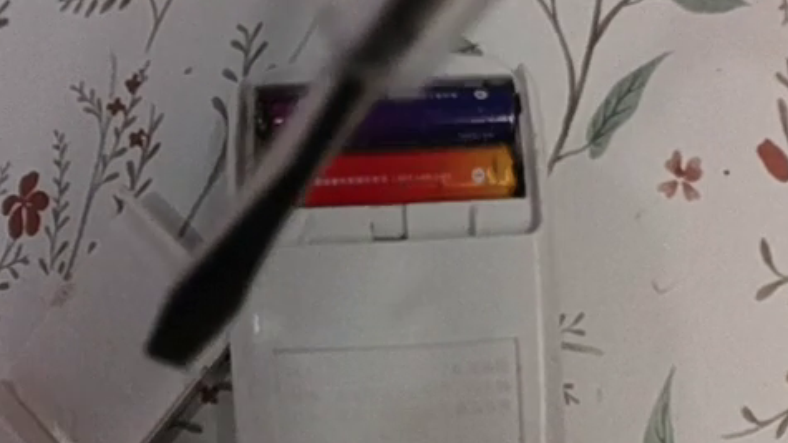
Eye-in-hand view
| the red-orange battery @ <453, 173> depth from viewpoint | 9.3cm |
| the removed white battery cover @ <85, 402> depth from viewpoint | 9.7cm |
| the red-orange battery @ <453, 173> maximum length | 3.3cm |
